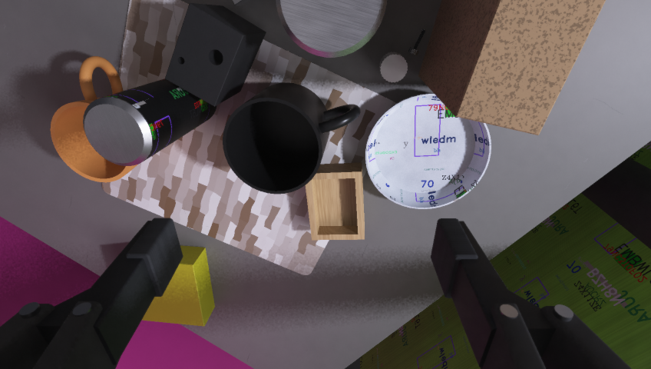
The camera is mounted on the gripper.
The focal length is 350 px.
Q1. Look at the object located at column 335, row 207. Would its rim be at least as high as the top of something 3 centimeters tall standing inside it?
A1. No.

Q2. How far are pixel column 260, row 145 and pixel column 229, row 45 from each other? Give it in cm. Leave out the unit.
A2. 13

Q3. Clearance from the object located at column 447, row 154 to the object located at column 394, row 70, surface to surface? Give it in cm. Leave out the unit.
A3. 2

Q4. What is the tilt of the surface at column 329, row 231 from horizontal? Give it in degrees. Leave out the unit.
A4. 88

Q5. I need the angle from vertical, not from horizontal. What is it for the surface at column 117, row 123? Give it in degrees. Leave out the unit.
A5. 90

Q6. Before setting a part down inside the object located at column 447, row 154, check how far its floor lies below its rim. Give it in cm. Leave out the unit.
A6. 2

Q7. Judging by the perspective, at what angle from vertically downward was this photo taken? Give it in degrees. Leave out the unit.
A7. 26

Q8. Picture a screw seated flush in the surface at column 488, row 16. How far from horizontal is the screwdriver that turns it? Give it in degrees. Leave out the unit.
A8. 1

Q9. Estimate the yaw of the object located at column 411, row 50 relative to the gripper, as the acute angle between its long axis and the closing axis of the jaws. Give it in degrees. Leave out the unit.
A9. 67

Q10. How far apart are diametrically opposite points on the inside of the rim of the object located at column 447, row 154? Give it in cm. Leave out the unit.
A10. 12

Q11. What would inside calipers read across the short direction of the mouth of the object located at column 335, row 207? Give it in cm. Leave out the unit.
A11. 5

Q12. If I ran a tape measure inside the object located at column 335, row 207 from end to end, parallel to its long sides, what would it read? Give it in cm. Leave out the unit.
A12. 7

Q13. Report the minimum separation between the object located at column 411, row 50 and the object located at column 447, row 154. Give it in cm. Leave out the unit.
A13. 4

